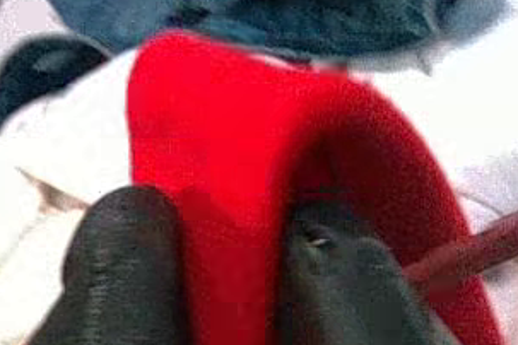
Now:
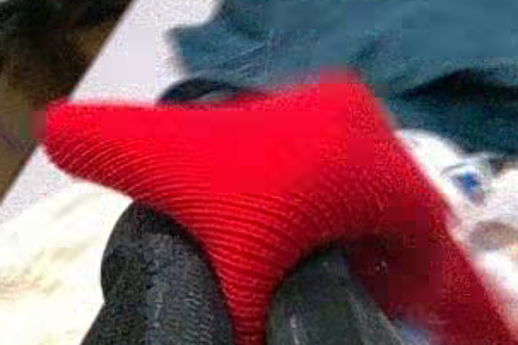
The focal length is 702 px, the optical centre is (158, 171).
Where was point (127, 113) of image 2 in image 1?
moved
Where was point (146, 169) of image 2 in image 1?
moved
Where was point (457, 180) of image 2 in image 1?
hidden
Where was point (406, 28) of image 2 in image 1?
out of view
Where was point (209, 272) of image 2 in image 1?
on the gripper
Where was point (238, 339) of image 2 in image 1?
on the gripper
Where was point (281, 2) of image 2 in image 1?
out of view
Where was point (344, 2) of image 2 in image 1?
out of view
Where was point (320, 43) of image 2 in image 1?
out of view
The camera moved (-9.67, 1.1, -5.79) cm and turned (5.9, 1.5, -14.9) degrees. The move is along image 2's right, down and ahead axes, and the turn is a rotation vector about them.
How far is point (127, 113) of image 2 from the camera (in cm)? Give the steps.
In image 1: it moved, so can't triangulate
Estimated depth ~ 8.7 cm
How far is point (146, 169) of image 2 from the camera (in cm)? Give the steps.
In image 1: it moved, so can't triangulate
Estimated depth ~ 7.9 cm
